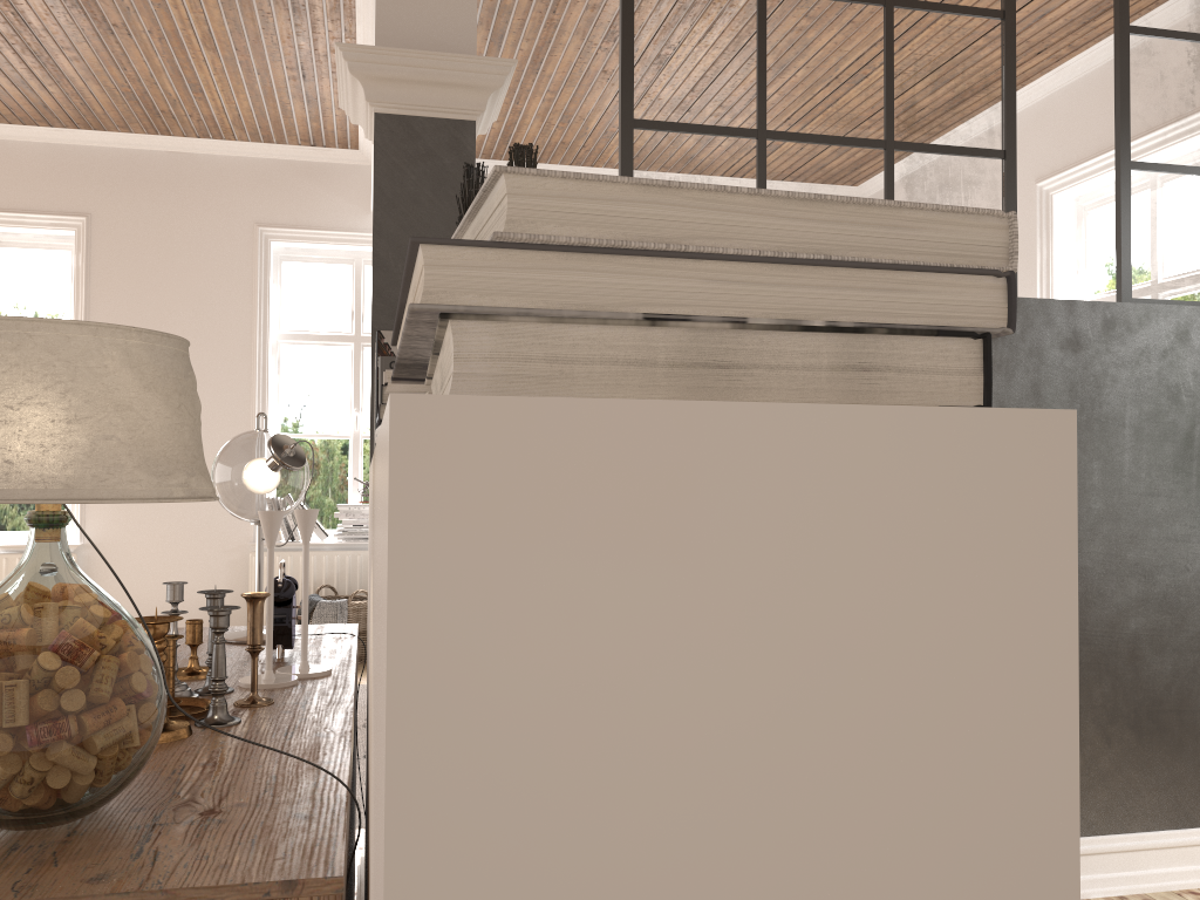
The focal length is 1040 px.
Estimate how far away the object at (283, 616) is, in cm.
179.4
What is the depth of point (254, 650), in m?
1.381
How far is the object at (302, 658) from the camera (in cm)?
163.0
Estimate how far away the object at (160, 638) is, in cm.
122.7
